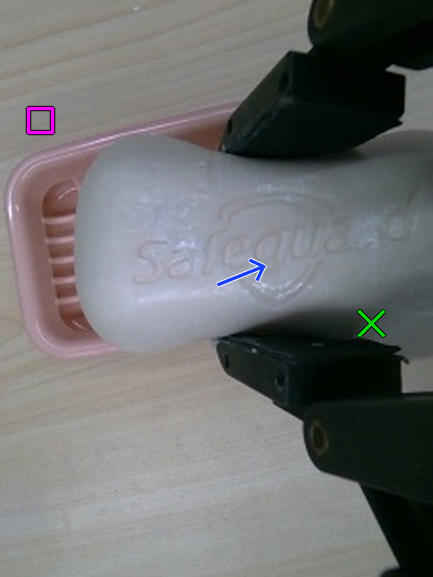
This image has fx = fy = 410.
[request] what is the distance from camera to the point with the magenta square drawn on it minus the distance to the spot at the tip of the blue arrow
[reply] 126 mm
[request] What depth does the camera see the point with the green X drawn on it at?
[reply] 78 mm
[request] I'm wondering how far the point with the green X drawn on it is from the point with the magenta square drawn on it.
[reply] 189 mm
